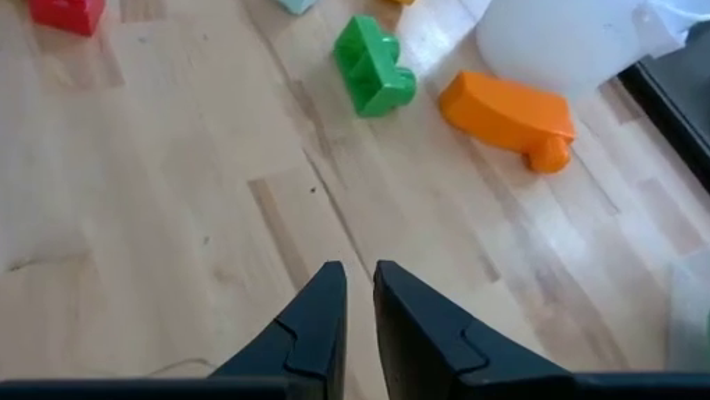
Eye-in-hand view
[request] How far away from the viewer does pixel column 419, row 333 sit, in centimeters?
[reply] 7.3 cm
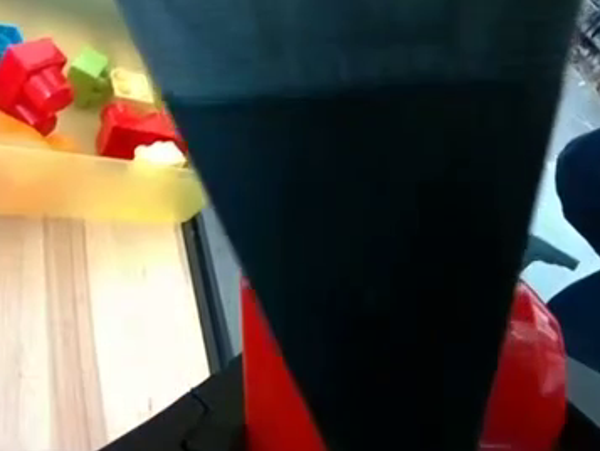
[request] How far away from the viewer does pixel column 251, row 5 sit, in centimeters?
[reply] 3.4 cm
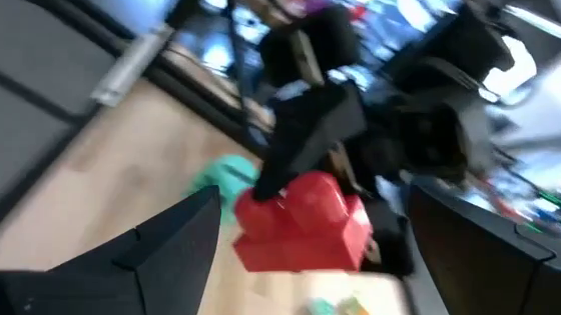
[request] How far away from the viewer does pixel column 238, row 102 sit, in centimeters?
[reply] 60.4 cm
